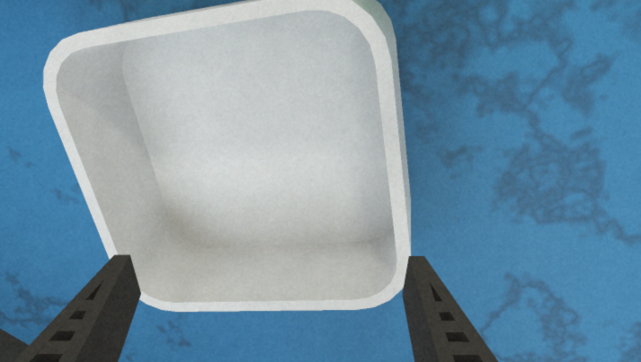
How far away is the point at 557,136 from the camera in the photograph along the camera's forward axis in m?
0.302

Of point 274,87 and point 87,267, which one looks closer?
point 274,87

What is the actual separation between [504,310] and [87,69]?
0.339 metres

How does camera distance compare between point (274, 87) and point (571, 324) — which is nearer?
point (274, 87)

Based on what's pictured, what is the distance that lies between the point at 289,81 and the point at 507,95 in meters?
0.139

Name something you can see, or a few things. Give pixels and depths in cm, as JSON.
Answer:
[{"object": "bin", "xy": [244, 151], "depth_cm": 34.1}]

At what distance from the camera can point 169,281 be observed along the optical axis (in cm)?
34.0

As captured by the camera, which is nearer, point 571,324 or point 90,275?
point 571,324

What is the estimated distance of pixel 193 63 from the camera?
1.049 ft

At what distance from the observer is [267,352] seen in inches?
16.73

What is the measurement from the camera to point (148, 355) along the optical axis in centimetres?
45.4

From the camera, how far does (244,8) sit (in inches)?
9.09

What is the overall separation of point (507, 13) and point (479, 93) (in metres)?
0.049

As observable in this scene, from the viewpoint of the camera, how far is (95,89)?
11.92 inches

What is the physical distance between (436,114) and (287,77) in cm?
10.1

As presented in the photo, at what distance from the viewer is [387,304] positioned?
1.245ft

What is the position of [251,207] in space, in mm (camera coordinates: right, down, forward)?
(-53, 21, 360)

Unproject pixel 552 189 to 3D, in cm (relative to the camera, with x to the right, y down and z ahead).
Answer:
(15.4, 0.6, 31.7)
